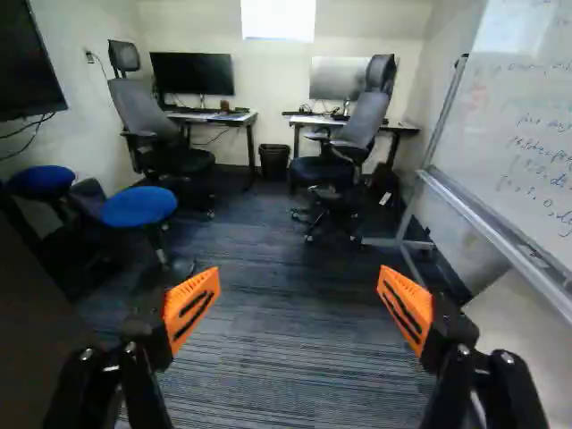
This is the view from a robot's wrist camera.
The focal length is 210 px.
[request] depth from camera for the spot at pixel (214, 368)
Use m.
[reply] around 0.957 m
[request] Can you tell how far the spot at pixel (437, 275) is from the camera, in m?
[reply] around 1.473 m
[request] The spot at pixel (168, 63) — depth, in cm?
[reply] around 208.9 cm
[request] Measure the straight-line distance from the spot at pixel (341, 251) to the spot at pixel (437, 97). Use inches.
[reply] around 59.1 in
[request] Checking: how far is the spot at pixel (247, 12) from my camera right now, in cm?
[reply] around 201.8 cm
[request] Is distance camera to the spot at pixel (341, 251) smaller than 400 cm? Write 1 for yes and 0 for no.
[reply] 1
